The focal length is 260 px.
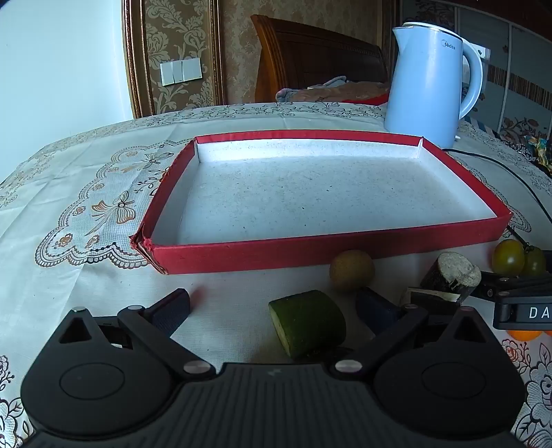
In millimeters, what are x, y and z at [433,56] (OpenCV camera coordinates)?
(275, -295, 302)

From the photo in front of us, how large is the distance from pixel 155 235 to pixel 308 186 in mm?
156

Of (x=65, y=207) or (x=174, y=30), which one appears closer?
(x=65, y=207)

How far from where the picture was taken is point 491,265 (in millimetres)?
167

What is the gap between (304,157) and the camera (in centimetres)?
31.6

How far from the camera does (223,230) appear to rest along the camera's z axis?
0.21 m

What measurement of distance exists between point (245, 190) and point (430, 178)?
23.4 cm

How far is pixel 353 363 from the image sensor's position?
61 mm

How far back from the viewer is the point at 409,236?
16.7cm

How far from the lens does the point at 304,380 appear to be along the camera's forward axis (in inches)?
2.14

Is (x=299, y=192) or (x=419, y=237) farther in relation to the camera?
(x=299, y=192)

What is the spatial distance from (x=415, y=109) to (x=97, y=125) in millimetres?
948

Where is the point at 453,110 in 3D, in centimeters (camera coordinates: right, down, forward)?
(33.4, -21.8, 35.3)

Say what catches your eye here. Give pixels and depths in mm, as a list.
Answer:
- bench [86, 276]: 165 mm
- red shallow box [310, 250]: 163 mm
- pale blue electric kettle [431, 83]: 332 mm
- small brown round fruit [352, 271]: 147 mm

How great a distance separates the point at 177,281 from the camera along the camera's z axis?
167 mm

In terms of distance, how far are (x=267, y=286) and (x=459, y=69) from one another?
49.0 centimetres

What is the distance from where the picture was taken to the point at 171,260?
152mm
